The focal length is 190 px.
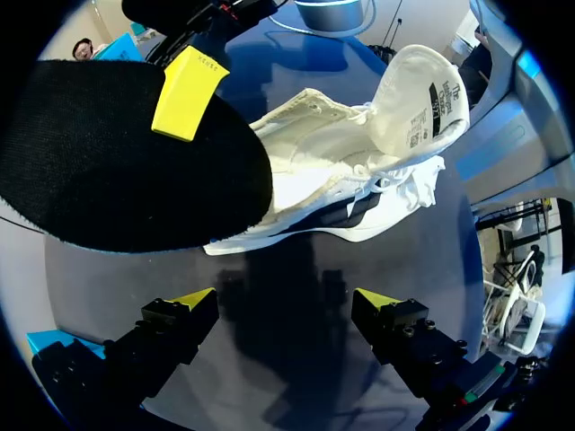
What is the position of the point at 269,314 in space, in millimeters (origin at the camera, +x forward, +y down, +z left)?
(178, 98, 17)

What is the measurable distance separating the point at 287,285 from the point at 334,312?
0.060 metres

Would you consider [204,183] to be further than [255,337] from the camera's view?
No

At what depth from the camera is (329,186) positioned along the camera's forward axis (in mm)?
92

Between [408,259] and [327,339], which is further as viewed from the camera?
[408,259]

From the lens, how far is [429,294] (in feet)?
0.604

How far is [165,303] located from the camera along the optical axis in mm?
73

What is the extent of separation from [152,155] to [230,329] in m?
0.184

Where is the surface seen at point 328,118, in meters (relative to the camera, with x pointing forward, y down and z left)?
(0.117, -0.071, -0.030)

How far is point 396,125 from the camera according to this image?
9.5 centimetres

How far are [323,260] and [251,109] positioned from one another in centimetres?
22.1

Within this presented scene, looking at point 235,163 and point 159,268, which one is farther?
point 159,268

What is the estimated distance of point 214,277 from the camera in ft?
0.606

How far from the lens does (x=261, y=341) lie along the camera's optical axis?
0.560 ft

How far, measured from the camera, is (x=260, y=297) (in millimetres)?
182

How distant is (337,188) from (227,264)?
5.62 inches

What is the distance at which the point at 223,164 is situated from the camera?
84 millimetres
